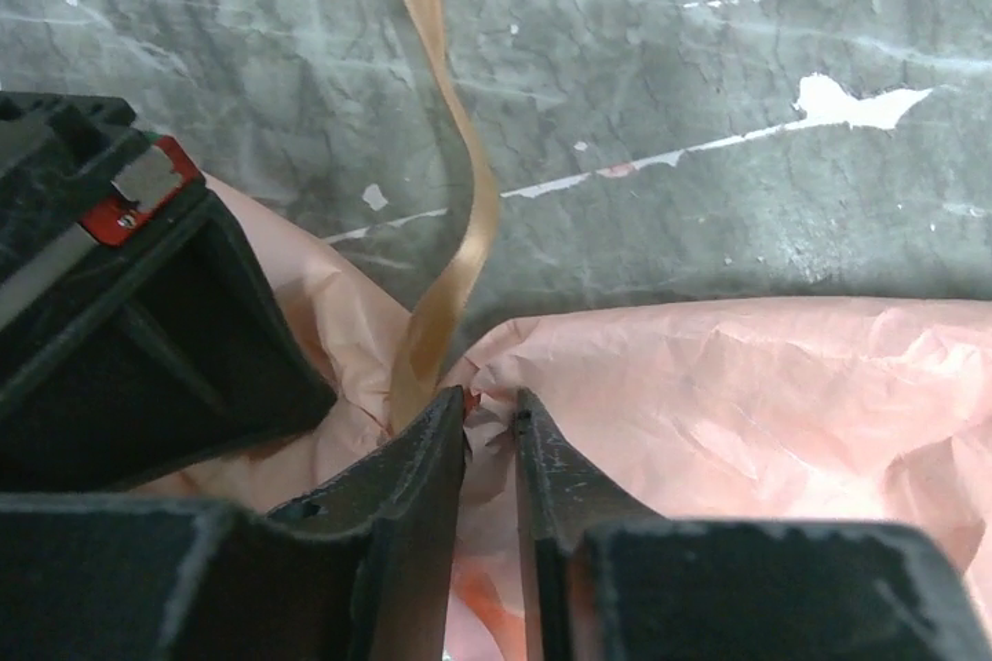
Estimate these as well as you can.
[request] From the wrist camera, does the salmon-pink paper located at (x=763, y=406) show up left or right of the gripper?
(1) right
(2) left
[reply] (1) right
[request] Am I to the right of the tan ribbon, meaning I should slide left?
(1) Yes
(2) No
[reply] (1) Yes
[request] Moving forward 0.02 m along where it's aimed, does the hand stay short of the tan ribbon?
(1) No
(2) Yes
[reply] (2) Yes
